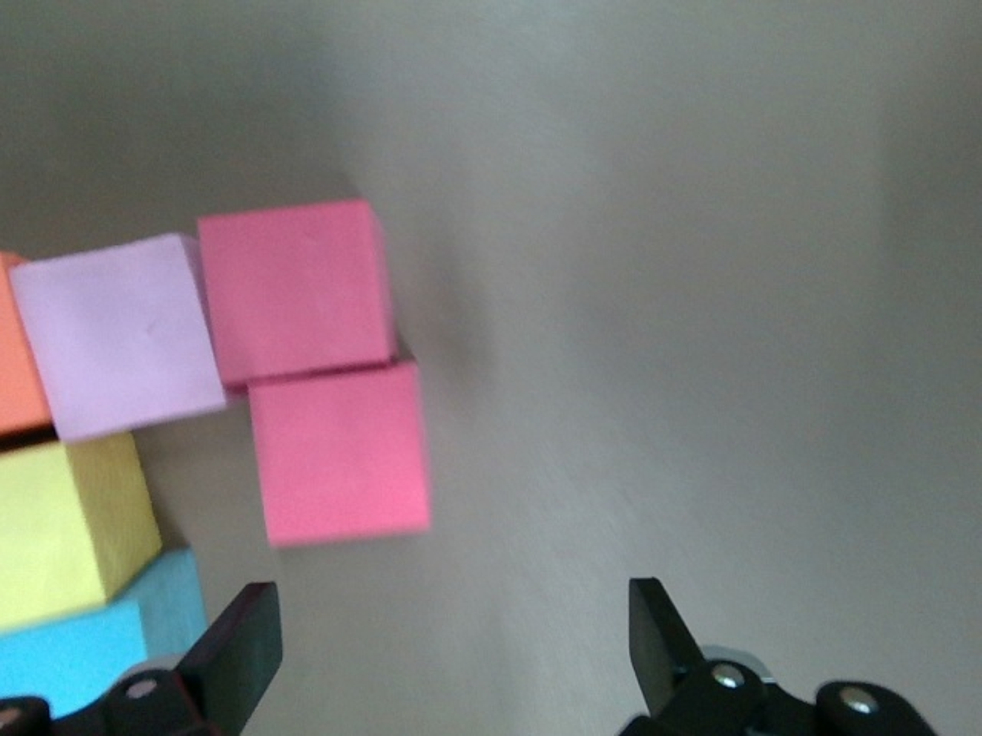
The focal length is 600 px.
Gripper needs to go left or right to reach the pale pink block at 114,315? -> Should be left.
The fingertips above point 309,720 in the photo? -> Yes.
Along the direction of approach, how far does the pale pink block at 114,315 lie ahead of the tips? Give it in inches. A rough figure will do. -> The pale pink block at 114,315: 2 in.
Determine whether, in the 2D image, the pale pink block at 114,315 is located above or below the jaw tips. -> In the 2D image, the pale pink block at 114,315 is above the jaw tips.
